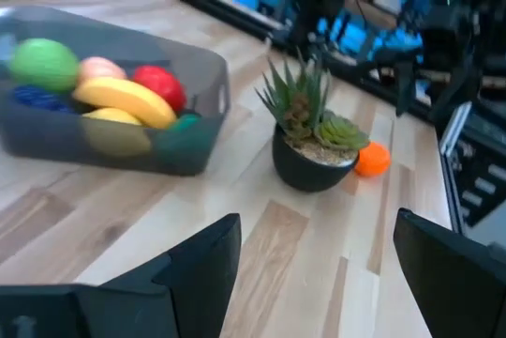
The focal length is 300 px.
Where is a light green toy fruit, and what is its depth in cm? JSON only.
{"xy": [44, 62], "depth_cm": 25.7}
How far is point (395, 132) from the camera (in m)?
0.58
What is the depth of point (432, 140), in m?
0.61
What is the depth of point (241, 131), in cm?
39.9
